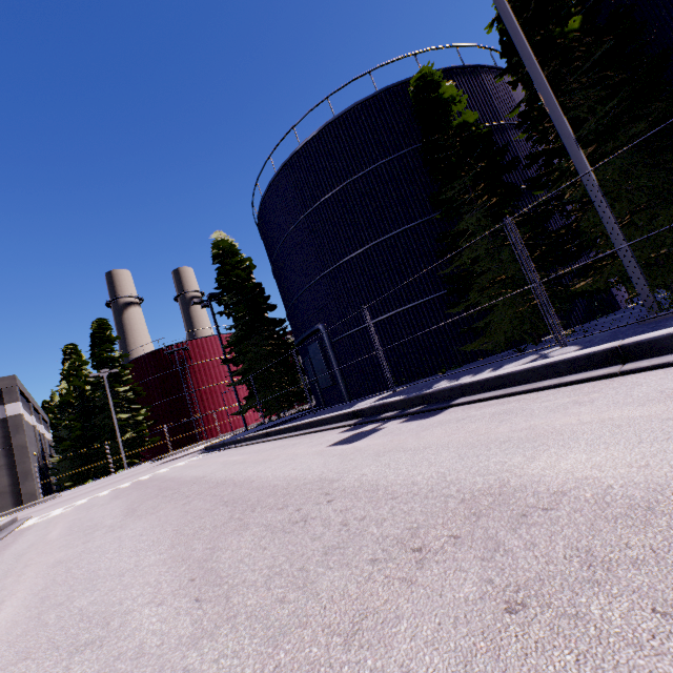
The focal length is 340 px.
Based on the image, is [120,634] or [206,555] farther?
[206,555]

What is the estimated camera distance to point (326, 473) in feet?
12.4

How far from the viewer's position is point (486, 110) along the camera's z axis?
14539 mm

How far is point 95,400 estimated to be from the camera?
3806 cm

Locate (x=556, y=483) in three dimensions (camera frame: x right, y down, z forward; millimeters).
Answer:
(1175, 782, 1795)

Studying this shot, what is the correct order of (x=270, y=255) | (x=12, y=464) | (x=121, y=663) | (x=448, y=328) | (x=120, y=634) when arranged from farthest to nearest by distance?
(x=12, y=464) > (x=270, y=255) > (x=448, y=328) > (x=120, y=634) > (x=121, y=663)

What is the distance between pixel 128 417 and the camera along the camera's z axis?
3634cm

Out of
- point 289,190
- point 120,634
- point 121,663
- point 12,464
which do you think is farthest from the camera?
point 12,464

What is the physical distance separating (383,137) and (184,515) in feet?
50.5

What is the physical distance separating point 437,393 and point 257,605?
478 centimetres

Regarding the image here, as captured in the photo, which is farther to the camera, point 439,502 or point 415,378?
point 415,378

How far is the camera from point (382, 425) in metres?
5.90

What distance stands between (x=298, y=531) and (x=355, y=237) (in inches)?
542

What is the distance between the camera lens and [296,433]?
30.3 ft

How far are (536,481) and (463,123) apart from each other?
12644mm

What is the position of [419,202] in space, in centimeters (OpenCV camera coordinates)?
(341, -553, 1388)

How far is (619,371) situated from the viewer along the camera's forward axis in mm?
3572

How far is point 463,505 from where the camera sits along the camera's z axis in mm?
1911

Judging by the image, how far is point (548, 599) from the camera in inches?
42.3

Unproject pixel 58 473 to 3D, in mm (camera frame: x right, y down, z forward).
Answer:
(-27509, 13573, 33281)

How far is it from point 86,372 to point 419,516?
52.1 metres

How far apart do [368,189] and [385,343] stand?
6676mm

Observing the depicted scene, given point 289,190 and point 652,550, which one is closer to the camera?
point 652,550
